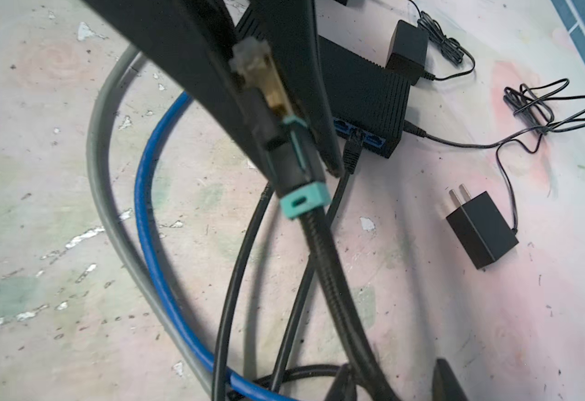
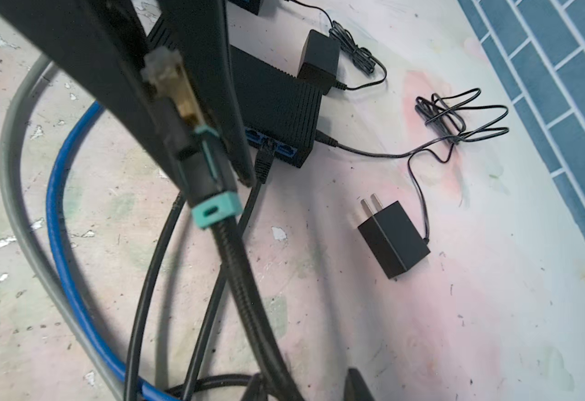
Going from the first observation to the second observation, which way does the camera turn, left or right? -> right
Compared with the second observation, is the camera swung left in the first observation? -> yes
